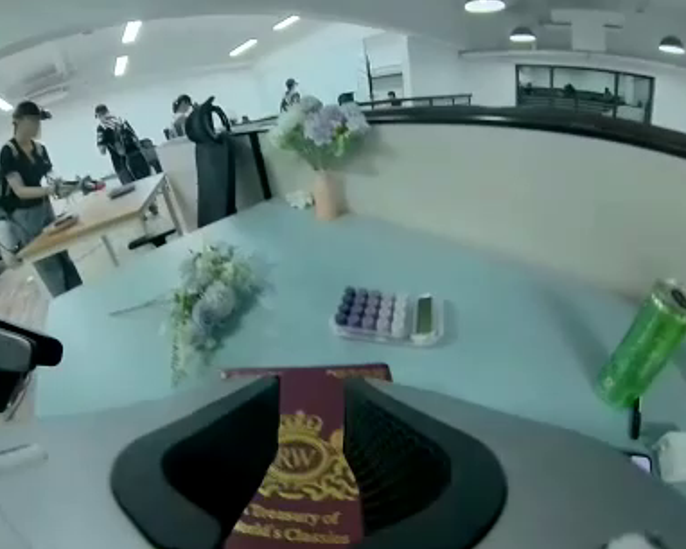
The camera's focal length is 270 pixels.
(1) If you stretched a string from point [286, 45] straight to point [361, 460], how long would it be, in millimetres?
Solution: 6538
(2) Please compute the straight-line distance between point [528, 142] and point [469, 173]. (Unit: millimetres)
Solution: 119
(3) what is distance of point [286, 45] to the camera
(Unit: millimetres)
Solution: 4368
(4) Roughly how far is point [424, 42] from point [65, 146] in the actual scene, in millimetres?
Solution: 6857
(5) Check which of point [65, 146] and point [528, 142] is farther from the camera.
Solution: point [65, 146]
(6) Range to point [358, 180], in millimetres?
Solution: 652
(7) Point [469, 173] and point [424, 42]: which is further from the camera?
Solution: point [424, 42]
